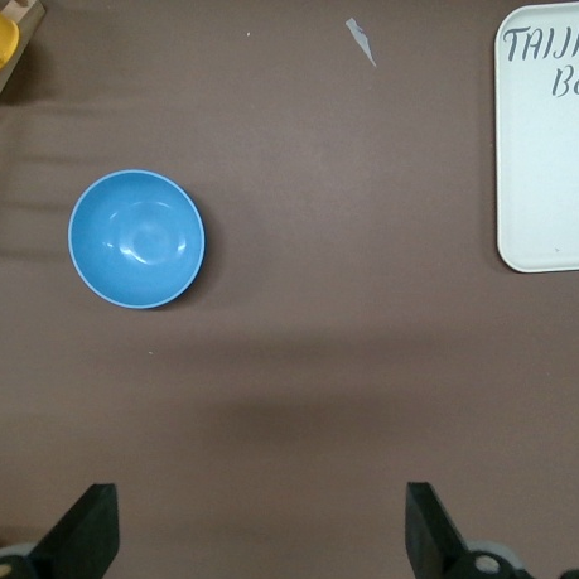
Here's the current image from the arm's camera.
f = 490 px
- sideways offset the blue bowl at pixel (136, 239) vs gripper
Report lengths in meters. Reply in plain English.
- Relative to the jaws, the side-to-side position of the blue bowl at pixel (136, 239) is 0.156 m to the left.
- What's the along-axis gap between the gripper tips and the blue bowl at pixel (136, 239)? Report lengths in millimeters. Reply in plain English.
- Along the tool axis, the blue bowl at pixel (136, 239) sits beyond the tool tip by 360 mm.
